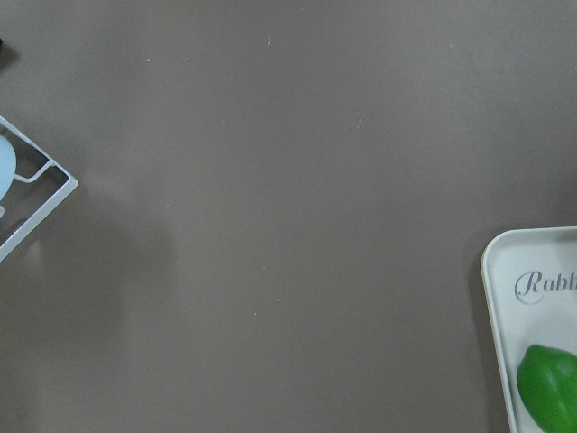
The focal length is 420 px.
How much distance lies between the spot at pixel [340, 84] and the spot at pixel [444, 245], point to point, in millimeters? 178
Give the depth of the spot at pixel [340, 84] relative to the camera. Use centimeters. 40.0
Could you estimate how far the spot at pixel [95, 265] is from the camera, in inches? 13.8
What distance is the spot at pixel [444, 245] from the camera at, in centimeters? 36.2
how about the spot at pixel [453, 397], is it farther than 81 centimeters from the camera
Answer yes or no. no
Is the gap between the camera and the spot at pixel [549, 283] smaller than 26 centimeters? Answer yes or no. no
